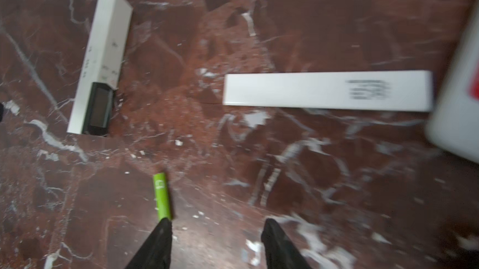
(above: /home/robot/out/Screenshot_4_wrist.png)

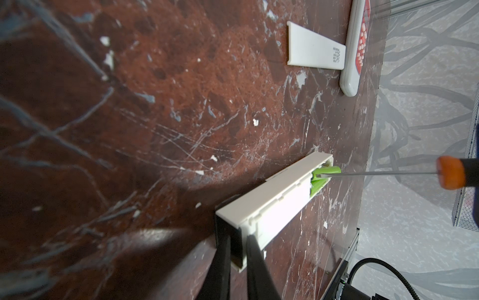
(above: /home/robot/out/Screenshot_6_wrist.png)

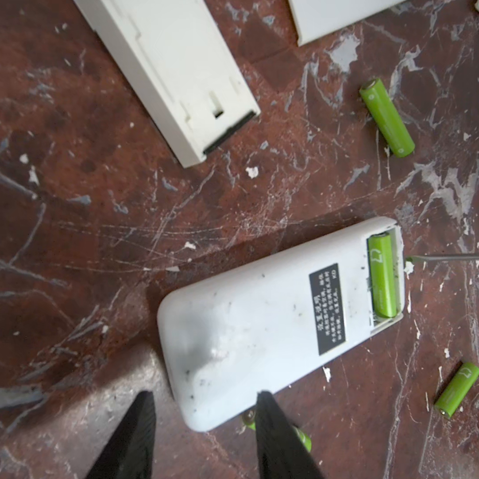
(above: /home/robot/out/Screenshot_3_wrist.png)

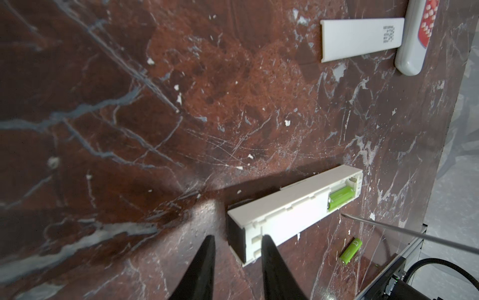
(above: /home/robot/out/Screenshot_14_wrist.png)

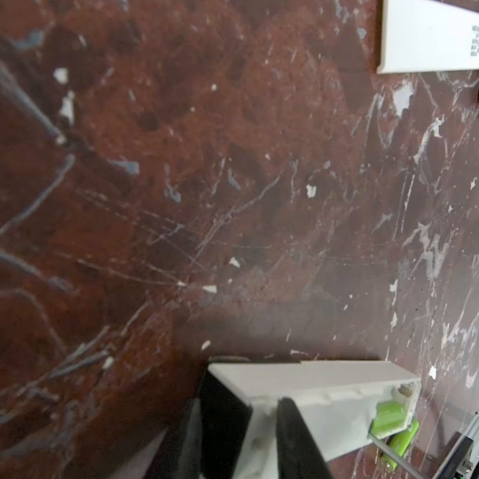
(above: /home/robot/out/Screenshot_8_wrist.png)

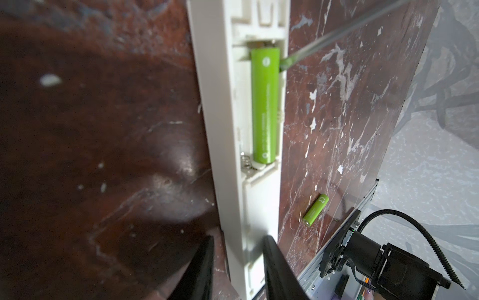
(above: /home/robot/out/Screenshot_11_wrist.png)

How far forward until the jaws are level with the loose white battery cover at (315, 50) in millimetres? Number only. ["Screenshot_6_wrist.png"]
127

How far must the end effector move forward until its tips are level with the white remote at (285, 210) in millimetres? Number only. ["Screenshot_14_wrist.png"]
28

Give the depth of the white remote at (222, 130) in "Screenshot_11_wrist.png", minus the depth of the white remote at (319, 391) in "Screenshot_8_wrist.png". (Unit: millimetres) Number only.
-46

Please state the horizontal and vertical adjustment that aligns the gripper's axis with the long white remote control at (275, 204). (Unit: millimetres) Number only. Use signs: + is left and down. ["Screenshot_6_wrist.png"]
(-24, -10)

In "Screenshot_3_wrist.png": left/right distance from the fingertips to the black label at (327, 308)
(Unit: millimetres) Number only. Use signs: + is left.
-56

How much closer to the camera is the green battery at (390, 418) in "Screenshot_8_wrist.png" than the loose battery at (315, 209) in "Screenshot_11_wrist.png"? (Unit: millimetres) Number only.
38

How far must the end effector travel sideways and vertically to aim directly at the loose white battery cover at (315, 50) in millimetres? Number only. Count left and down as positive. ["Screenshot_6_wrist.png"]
(-78, -96)

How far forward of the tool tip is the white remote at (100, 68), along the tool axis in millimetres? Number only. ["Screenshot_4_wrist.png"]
141

